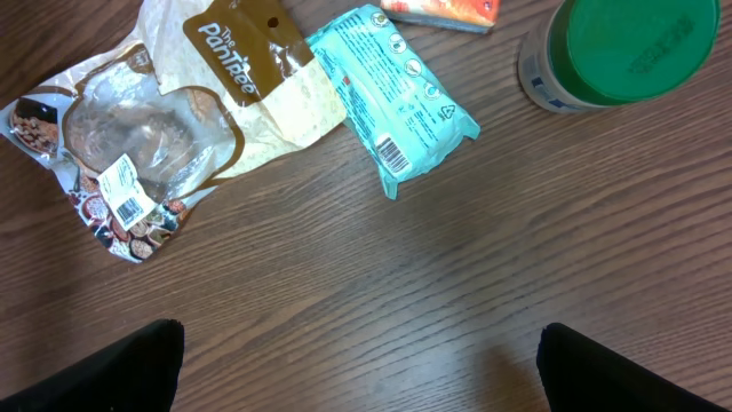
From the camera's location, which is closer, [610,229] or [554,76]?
[554,76]

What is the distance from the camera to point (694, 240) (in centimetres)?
26.1

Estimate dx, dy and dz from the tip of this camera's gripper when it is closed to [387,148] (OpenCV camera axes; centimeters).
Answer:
(1.7, -7.4, 16.2)

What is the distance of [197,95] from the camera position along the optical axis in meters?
0.262

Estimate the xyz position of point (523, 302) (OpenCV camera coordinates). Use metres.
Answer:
(0.123, 0.076, 0.285)

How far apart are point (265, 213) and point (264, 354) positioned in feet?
0.410

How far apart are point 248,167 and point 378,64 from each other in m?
0.124

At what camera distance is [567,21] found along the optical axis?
17.5 centimetres

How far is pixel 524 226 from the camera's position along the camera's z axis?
0.902ft

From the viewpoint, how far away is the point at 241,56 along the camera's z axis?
0.249 meters

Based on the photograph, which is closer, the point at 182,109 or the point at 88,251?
the point at 182,109

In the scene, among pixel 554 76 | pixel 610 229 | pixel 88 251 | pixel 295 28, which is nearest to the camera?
pixel 554 76

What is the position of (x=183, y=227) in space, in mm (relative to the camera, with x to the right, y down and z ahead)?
(-150, 19, 310)

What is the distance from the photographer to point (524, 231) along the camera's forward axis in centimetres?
27.5

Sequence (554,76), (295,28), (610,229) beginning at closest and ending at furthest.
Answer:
(554,76) < (295,28) < (610,229)

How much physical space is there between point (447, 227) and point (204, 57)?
21.0 cm

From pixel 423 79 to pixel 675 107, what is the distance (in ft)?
0.567

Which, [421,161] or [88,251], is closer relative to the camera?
[421,161]

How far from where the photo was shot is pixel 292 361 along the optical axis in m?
0.319

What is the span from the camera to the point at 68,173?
28.6cm

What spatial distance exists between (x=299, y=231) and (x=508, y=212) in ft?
0.529

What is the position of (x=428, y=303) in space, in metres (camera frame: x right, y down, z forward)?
(0.052, 0.079, 0.294)

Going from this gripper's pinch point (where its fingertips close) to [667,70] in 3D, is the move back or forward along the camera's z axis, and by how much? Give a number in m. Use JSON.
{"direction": "forward", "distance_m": 0.078}

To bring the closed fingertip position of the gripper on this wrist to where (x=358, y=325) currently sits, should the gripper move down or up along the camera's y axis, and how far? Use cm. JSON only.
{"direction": "down", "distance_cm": 6.5}

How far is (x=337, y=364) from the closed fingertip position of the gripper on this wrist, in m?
0.242

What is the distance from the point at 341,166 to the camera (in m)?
0.285
